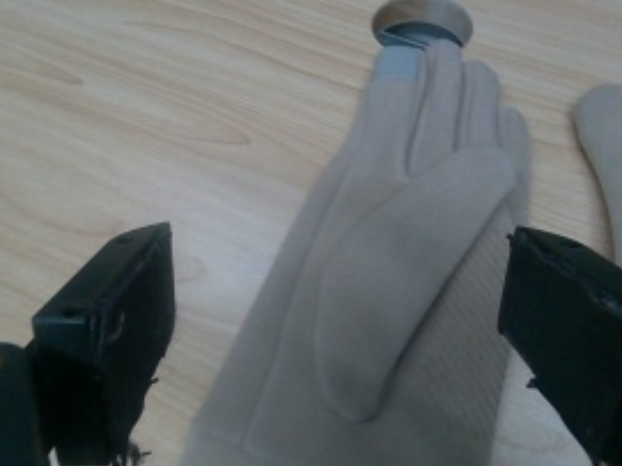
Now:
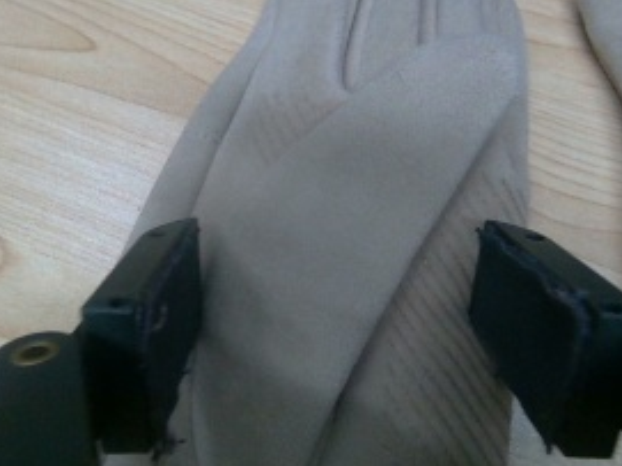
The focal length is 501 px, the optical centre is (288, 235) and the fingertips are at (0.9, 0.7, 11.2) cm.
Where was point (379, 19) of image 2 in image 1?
[430, 132]
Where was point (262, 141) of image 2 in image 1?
[355, 205]
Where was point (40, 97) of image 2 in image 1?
[216, 173]
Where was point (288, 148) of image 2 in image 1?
[371, 210]
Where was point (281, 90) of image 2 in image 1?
[367, 175]
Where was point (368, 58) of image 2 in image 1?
[422, 157]
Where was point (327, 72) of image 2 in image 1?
[396, 165]
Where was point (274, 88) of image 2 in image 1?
[363, 174]
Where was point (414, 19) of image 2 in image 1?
[452, 132]
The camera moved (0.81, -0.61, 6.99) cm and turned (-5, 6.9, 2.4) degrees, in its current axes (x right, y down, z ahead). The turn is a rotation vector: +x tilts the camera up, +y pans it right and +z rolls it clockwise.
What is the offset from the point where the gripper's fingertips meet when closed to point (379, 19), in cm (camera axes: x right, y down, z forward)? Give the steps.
Match in image 1: (430, 132)
Lens distortion: small
Without the rotation = (430, 132) rotated by (5, -6.9, -2.4) degrees = (364, 84)
Parallax in y = 84 - 19 = 65 px
Pixels from centre = 84 - 235 = -151 px
Depth = (focal length * move down - pixels from centre * move ahead) / parallax = (501 * (-0.61) - (-151) * 6.99) / 65 = (-305.61 - (-1055.49)) / 65 = 749.88 / 65 = 11.5 cm
Right of the camera = (x - centre x) * depth / focal length = (379 - 288) * 11.5 / 501 = 2.1 cm
Down from the camera = (y - centre y) * depth / focal length = (19 - 235) * 11.5 / 501 = -5.0 cm
From the fingertips = (right, down, depth) - fingertips = (2.1, -5.0, 11.5) - (0.9, 0.7, 11.2) = (1.2, -5.7, 0.3) cm
Is that point where the fingertips would close? no
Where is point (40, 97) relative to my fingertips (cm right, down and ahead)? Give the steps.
Match in image 1: (216, 173)
Lens distortion: small
Without the rotation = (216, 173) rotated by (5, -6.9, -2.4) degrees = (148, 130)
Parallax in x = 148 - 40 = 108 px
Pixels from centre = 148 - 288 = -140 px
Depth = (focal length * move right - pixels from centre * move ahead) / parallax = (501 * 0.81 - (-140) * 6.99) / 108 = (405.81 - (-978.6)) / 108 = 1384.41 / 108 = 12.8 cm
Right of the camera = (x - centre x) * depth / focal length = (40 - 288) * 12.8 / 501 = -6.3 cm
Down from the camera = (y - centre y) * depth / focal length = (97 - 235) * 12.8 / 501 = -3.5 cm
From the fingertips = (right, down, depth) - fingertips = (-6.3, -3.5, 12.8) - (0.9, 0.7, 11.2) = (-7.2, -4.2, 1.6) cm
Is that point where the fingertips would close? no
